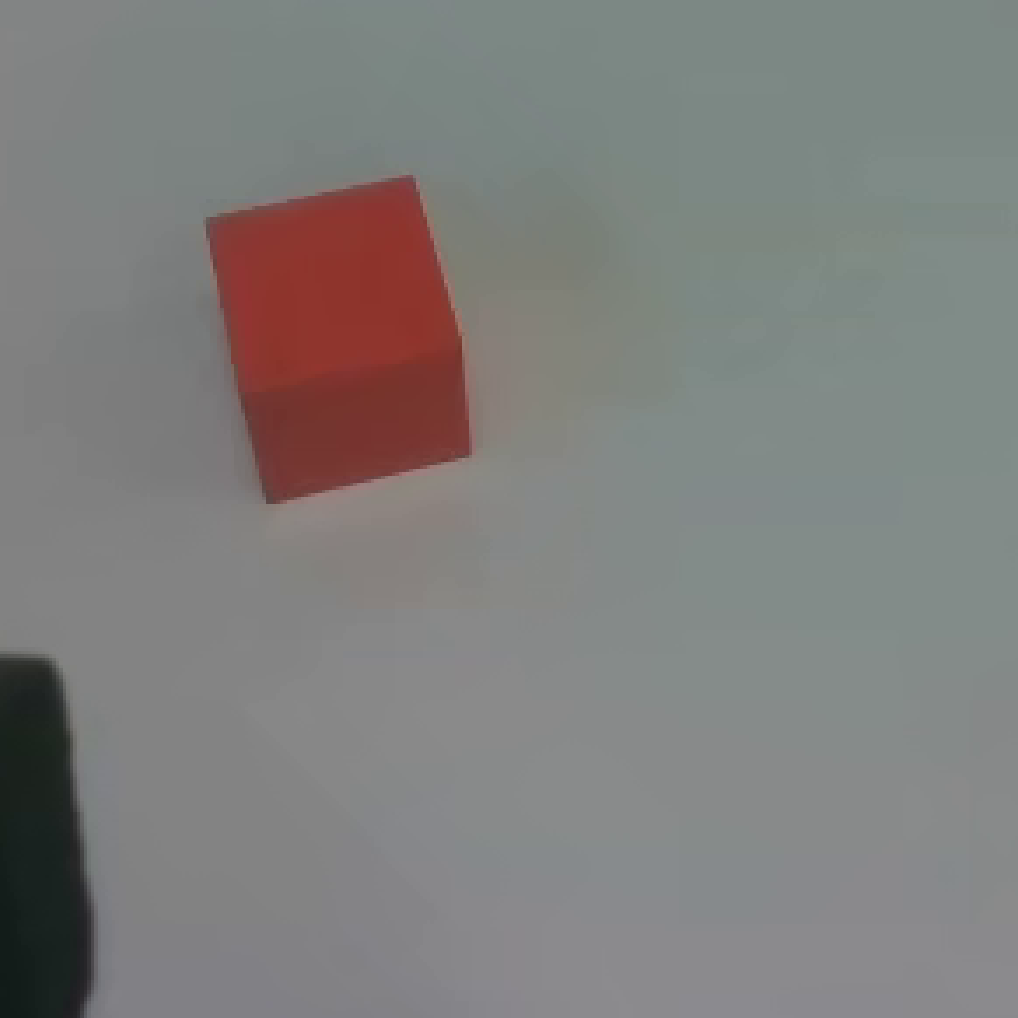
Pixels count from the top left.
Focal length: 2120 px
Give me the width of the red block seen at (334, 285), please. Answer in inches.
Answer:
Approximately 1.5 inches
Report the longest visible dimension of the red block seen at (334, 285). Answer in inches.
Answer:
Approximately 2.2 inches
